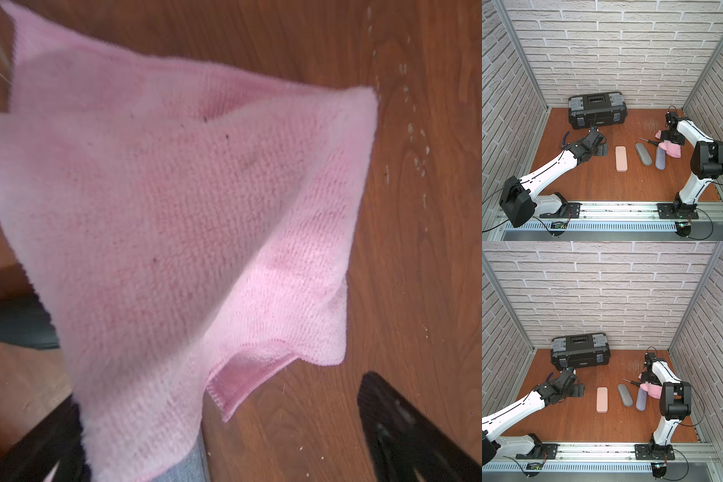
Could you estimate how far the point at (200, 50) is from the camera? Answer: Roughly 135 mm.
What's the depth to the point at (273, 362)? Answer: The camera is 181 mm from the point at (273, 362).
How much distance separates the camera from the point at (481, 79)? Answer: Somewhere near 182 mm.
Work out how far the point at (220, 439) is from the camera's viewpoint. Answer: The point at (220, 439) sits about 194 mm away.
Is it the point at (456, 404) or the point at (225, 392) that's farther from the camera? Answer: The farther one is the point at (456, 404).
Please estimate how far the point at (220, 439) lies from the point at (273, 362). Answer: approx 68 mm
